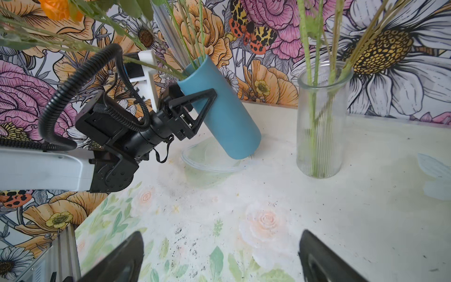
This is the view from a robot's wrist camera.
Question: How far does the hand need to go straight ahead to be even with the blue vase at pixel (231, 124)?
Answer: roughly 24.5 cm

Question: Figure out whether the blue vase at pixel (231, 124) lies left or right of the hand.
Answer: right

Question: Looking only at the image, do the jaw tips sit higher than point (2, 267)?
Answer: yes

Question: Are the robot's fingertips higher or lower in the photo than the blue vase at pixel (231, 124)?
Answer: lower

